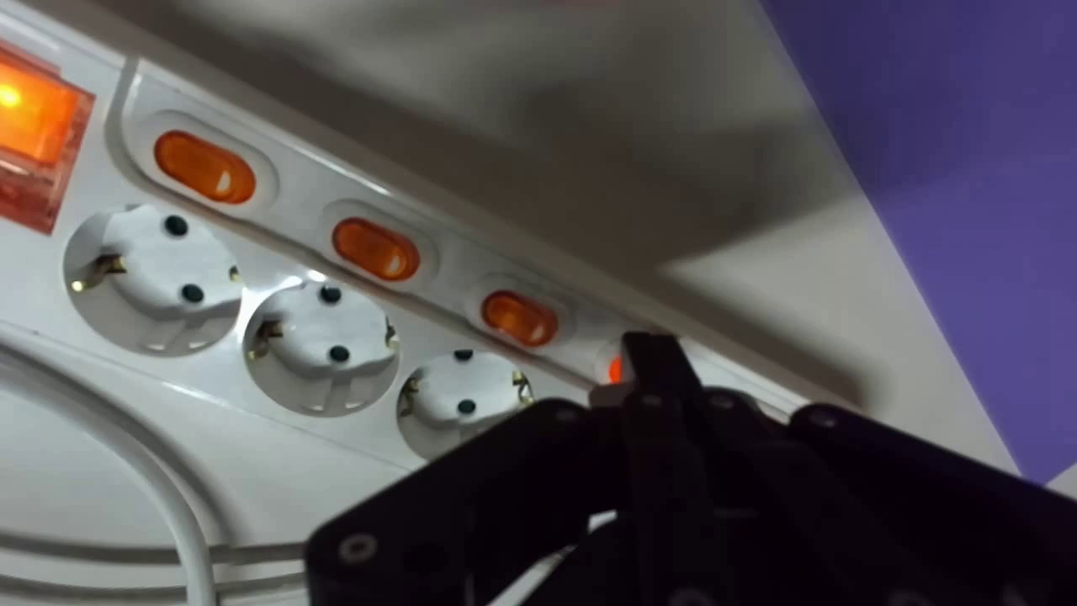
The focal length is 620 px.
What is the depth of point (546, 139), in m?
0.186
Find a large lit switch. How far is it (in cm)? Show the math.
Pixel: (34, 108)
Endpoints: (47, 69), (47, 233)
Apparent size = 233 - 69 = 164 px
True size ≈ 3.6 cm
Distance = focal length * true size / apparent size = 620 * 3.6 / 164 = 13.6 cm
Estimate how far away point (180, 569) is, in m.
0.226
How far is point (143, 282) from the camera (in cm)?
16.4
